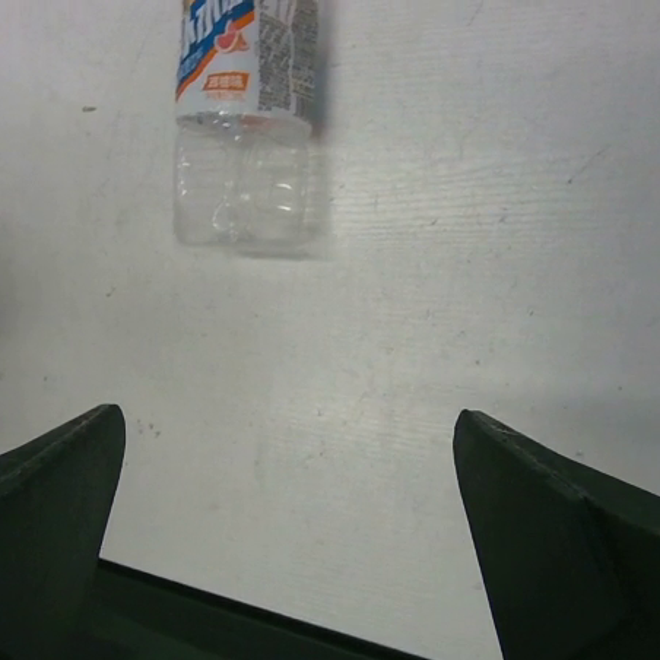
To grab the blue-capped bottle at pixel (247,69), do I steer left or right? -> left
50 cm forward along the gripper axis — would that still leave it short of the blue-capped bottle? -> Nope.
